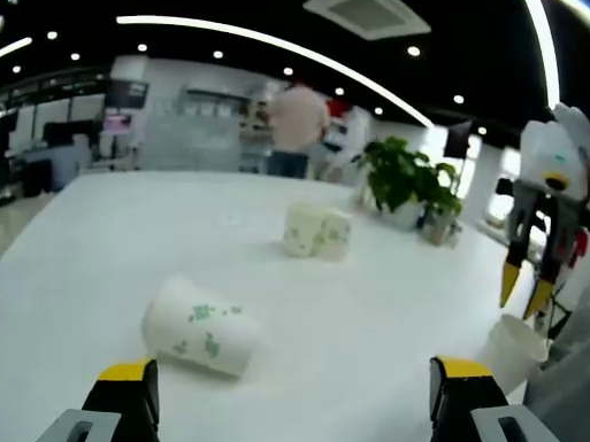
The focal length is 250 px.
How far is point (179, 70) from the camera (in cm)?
342.6
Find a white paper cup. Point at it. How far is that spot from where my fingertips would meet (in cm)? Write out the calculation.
Where the fingertips would meet: pixel (283, 351), depth: about 12.4 cm
White paper cup: pixel (305, 218), depth: about 38.5 cm
Forward = object depth - fingertip depth = 38.5 - 12.4 = 26.1 cm
Right of the fingertips: about 3.0 cm
Down from the fingertips: about -11.1 cm
Distance = sqrt(forward^2 + right^2 + down^2) = sqrt(26.1^2 + 3.0^2 + (-11.1)^2) = 28.5 cm
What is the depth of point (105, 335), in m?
0.18
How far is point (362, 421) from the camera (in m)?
0.17
